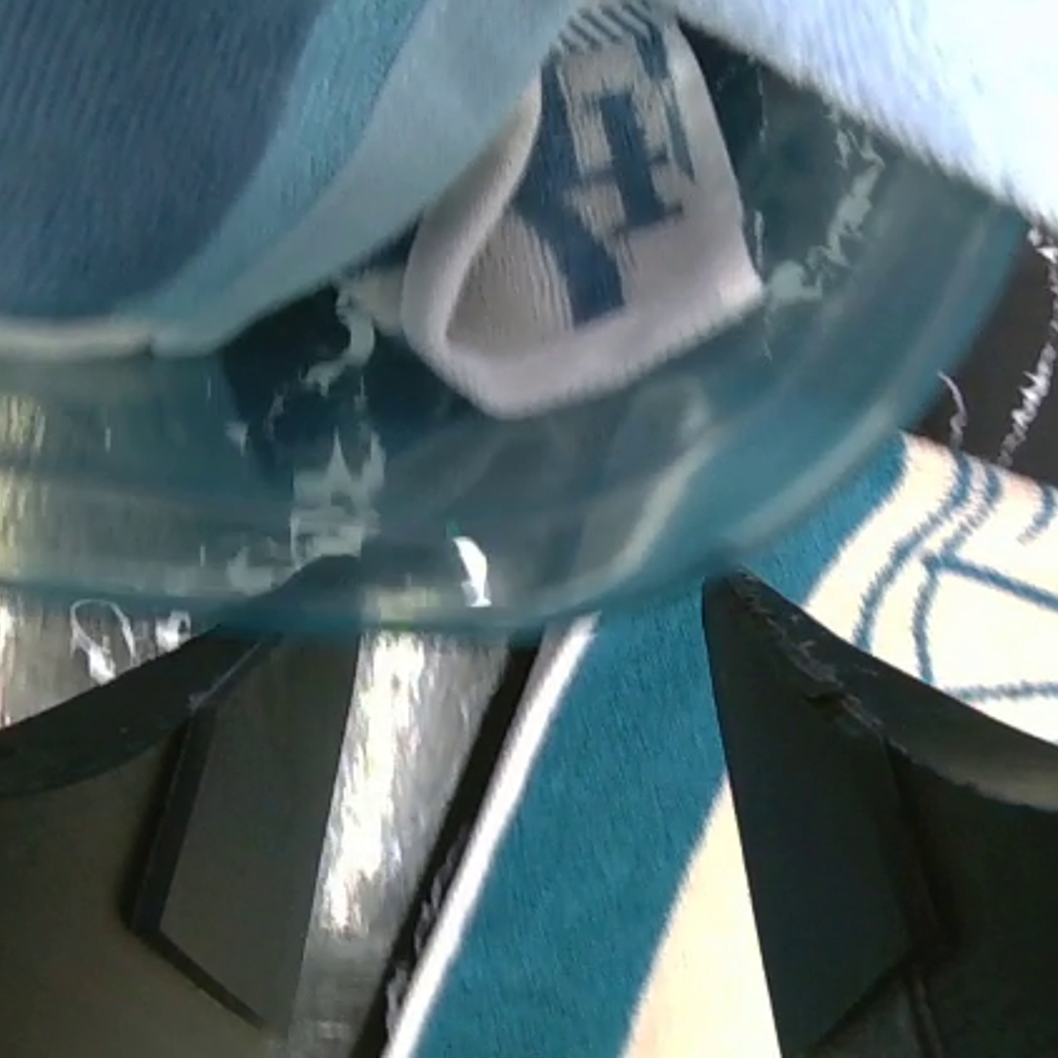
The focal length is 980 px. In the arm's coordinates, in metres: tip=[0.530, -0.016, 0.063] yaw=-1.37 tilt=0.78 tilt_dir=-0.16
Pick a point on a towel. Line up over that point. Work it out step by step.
Towel: at (595, 926)
Spot straight below the gripper: (459, 530)
Offset right in the image ≈ 0.030 m
Offset up in the image ≈ -0.088 m
Image right, in the arm's axes = (cos(yaw), sin(yaw)) = (cos(-1.37), sin(-1.37)) = (0.199, -0.980)
Image up, in the arm's axes = (-sin(yaw), cos(yaw)) = (0.980, 0.199)
Move = offset right * image right + offset up * image up = 0.030 * (0.199, -0.980) + (-0.088) * (0.980, 0.199) = (-0.080, -0.047) m
Target = tip + move = (0.530, -0.016) + (-0.080, -0.047) = (0.450, -0.063) m
Distance to move = sqrt((-0.080)^2 + (-0.047)^2) = 0.093 m
Lined up before moving (within 0.02 m)? 0.093 >= 0.02, so no
